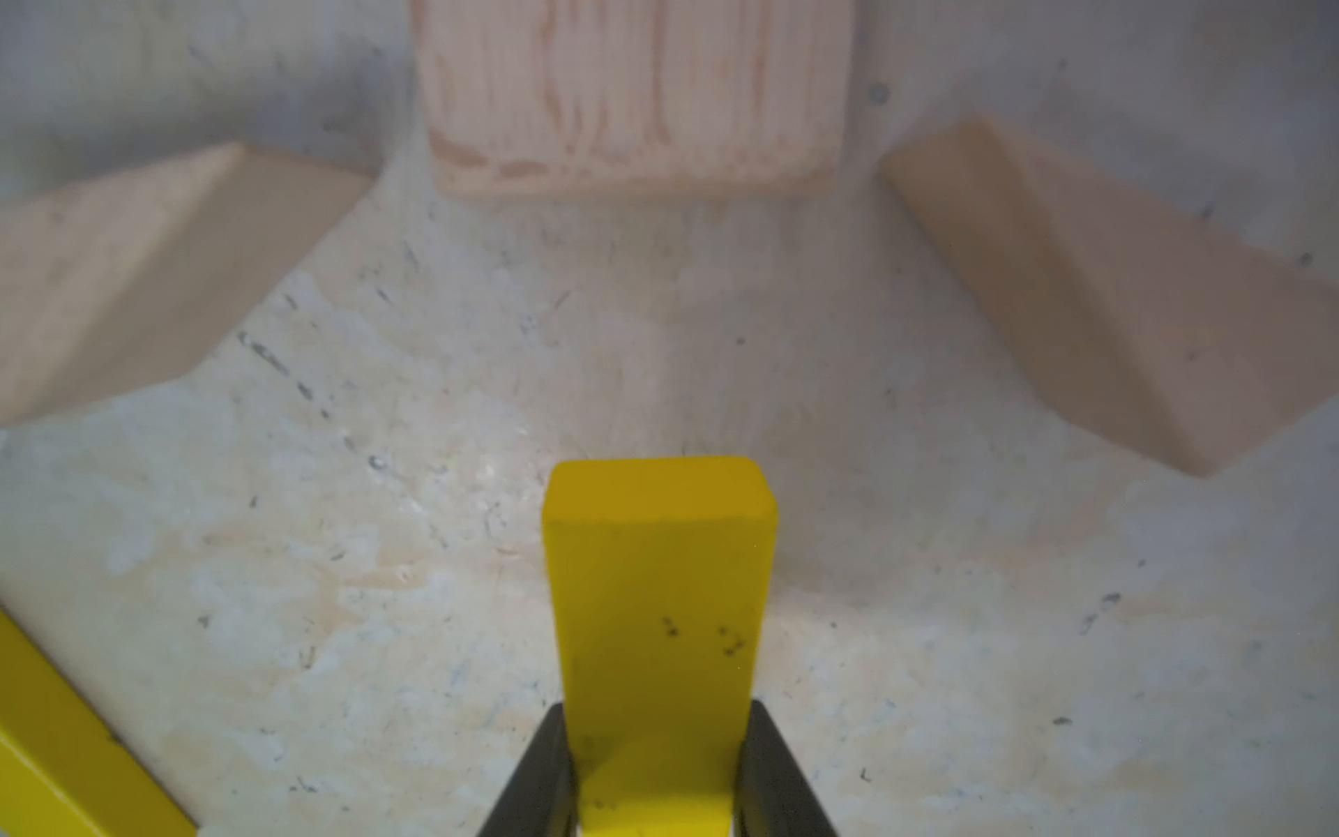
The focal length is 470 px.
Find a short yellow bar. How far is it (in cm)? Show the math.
Pixel: (657, 581)
Edge pixels: (558, 646), (758, 646)
Apparent size = 758 − 558 = 200 px
True size ≈ 2.8 cm
Distance from the camera = focal length × true size ÷ apparent size = 470 × 2.8 ÷ 200 = 6.6 cm
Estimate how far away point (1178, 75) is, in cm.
7.2
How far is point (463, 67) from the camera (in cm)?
6.3
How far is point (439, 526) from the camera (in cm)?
10.5
